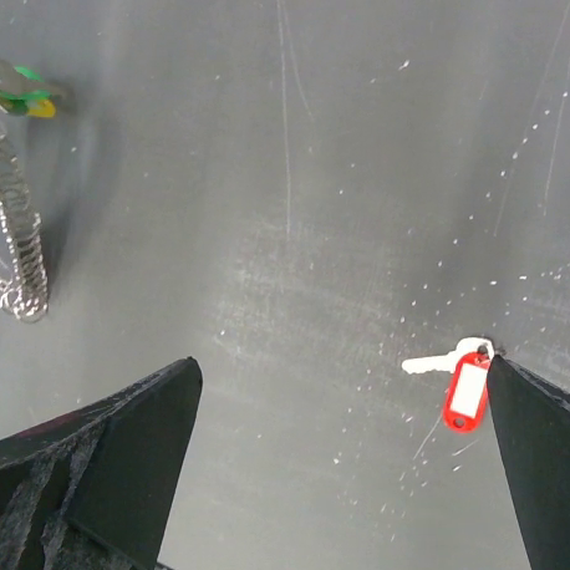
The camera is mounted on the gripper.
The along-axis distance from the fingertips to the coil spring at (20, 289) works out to 6 inches.
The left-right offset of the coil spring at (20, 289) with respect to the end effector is 9 inches to the left.
